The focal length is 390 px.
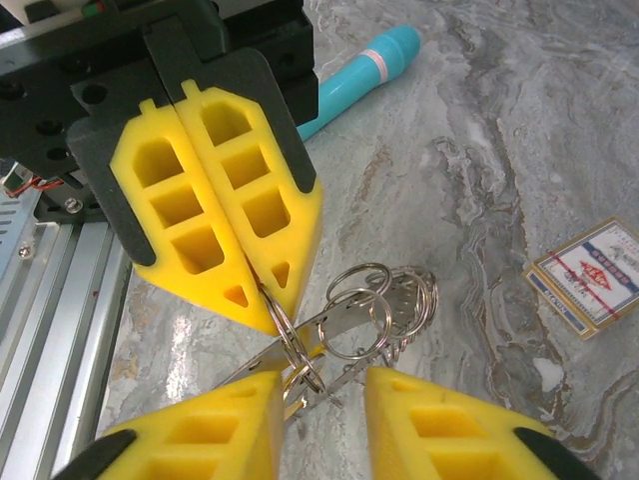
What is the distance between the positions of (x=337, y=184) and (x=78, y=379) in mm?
244

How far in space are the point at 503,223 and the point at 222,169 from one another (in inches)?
11.16

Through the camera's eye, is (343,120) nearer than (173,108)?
No

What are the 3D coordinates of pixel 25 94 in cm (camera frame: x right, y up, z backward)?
(-7.4, 3.6, -9.6)

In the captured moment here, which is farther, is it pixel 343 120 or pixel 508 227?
pixel 343 120

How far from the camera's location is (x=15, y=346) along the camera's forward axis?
0.272m

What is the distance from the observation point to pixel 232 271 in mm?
96

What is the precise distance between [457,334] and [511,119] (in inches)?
9.49

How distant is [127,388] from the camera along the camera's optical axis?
254 millimetres

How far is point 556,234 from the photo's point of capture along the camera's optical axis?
0.312 metres

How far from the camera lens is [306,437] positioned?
0.236 meters

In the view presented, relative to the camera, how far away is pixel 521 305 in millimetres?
279

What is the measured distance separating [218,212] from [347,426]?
192 millimetres

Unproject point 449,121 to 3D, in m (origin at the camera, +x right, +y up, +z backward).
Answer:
(0.129, 0.119, -0.388)

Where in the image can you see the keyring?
(385,305)

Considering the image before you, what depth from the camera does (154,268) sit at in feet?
0.306

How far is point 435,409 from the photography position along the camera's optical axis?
71 millimetres
